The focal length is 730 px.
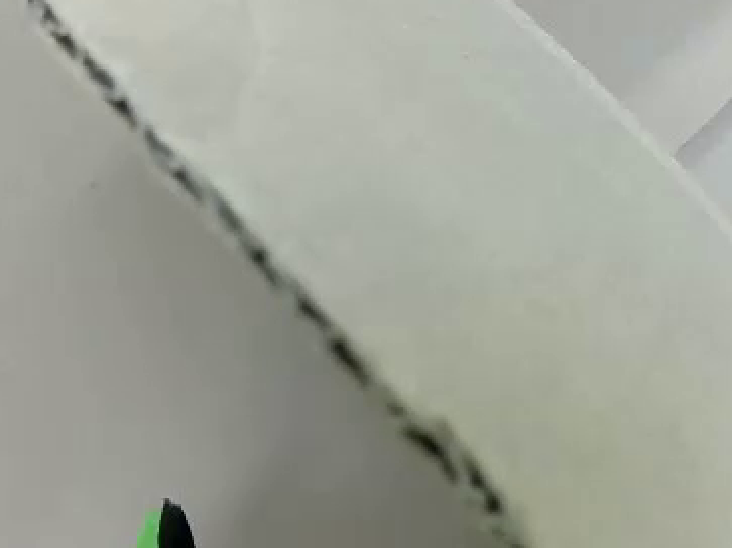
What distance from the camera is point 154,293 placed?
0.26 m

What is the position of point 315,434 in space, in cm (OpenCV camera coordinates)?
(-1.7, 5.5, 24.7)

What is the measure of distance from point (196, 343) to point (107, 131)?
0.303 ft

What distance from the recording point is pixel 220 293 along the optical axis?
25.8cm

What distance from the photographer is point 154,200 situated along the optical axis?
26.6 cm

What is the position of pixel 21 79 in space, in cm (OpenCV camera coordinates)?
(-14.7, -8.4, 28.2)

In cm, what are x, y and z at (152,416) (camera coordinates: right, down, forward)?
(-7.8, 5.2, 25.7)

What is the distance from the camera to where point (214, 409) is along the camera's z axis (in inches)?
9.98

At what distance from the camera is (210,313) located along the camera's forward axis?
258 millimetres

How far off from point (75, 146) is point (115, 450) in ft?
0.40

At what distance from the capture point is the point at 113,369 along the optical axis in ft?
0.86

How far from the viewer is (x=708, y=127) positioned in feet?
0.78

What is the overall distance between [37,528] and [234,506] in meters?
0.09

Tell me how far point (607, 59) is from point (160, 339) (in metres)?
0.19

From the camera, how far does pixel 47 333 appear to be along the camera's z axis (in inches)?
10.52

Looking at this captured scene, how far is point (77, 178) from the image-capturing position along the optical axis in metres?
0.27

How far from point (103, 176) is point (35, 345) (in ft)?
0.24
